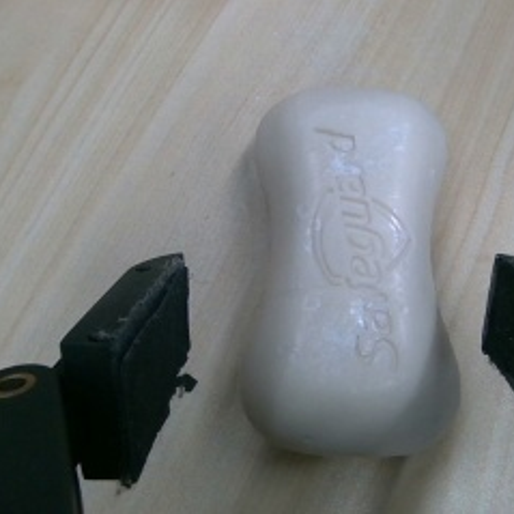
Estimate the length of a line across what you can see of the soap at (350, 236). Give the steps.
Real size: about 8.8 cm
Opposite edges: (350, 89), (350, 454)
Size in the image = 454 - 89 = 365 px
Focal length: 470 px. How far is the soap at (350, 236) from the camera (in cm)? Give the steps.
Depth = focal length * real size / size in the image = 470 * 8.8 / 365 = 11.3 cm
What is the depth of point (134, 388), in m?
0.070
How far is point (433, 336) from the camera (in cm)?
10.3
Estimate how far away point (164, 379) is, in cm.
8.2
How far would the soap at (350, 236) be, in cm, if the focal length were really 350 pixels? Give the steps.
Depth = focal length * real size / size in the image = 350 * 8.8 / 365 = 8.4 cm
